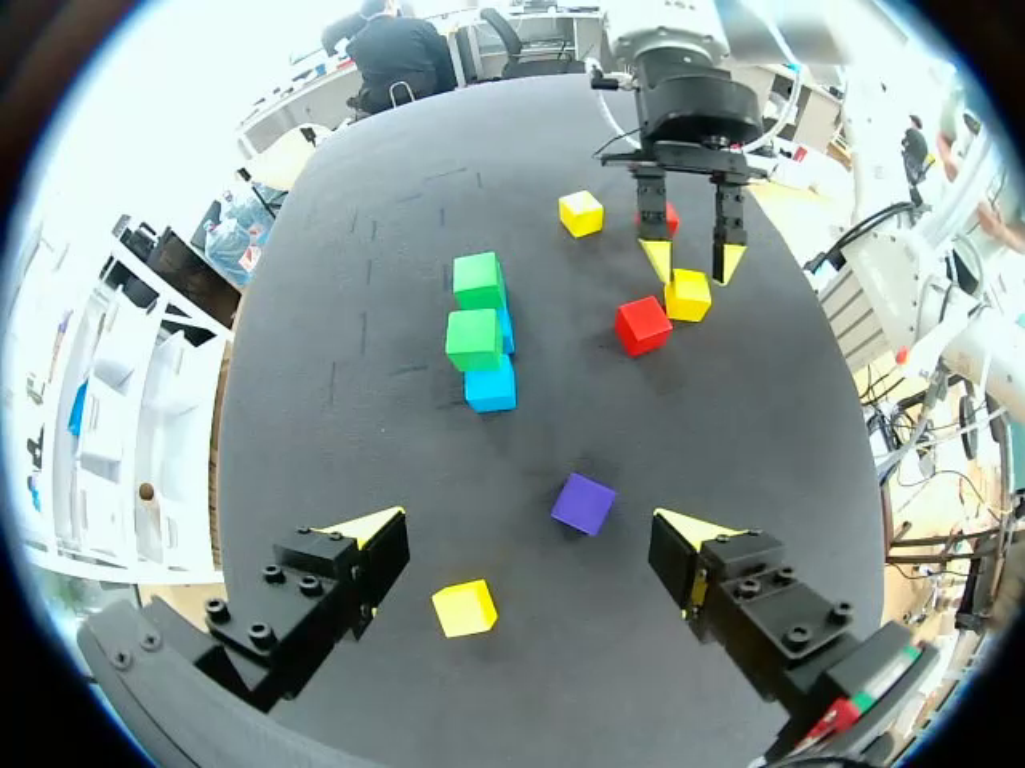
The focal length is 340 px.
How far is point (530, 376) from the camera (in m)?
0.25
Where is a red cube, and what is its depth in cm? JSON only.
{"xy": [643, 324], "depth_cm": 22.6}
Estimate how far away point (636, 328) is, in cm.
22.5
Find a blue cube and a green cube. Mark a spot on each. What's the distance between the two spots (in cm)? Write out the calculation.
Blue cube: pixel (489, 391), depth ≈ 21.8 cm
Green cube: pixel (474, 328), depth ≈ 20.2 cm
Difference in the image plane ≈ 3.9 cm
Depth difference = 21.8 - 20.2 = 1.6 cm
Total distance = sqrt(difference in the image plane^2 + depth difference^2) = sqrt(3.9^2 + 1.6^2) = 4.2 cm
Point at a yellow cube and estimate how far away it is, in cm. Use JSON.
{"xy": [582, 215], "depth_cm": 26.7}
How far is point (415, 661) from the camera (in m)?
0.18
